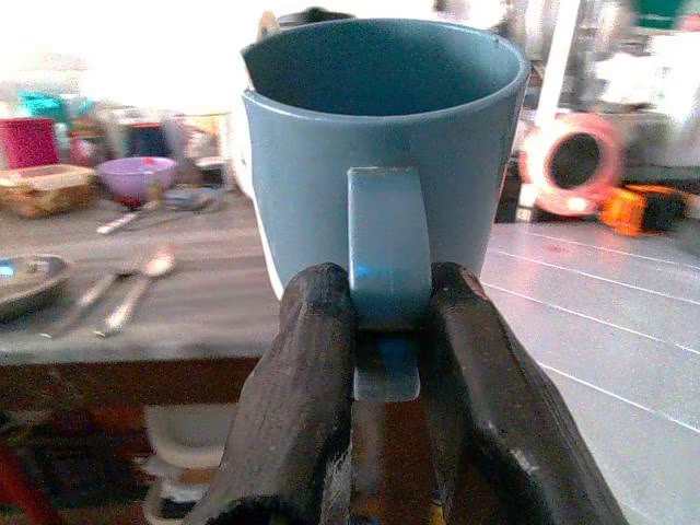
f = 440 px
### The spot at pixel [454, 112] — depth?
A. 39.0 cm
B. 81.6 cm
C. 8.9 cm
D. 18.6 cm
C

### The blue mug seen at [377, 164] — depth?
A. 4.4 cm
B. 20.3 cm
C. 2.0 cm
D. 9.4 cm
D

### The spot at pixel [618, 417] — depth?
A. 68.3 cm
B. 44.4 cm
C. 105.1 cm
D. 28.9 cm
D

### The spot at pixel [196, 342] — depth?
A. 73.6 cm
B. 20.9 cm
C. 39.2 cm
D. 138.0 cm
C

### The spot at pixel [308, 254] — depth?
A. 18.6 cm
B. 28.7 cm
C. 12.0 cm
C

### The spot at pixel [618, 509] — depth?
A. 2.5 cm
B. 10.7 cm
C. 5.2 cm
C

